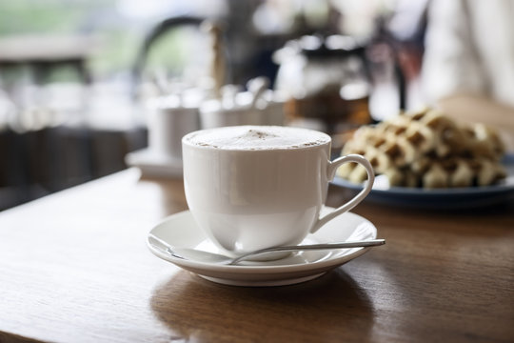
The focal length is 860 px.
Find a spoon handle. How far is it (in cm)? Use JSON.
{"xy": [310, 249], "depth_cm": 54.8}
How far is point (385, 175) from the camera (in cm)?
73.2
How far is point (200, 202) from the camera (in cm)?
55.4
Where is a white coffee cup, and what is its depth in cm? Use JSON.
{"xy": [262, 185], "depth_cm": 53.2}
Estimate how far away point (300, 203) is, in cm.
54.5
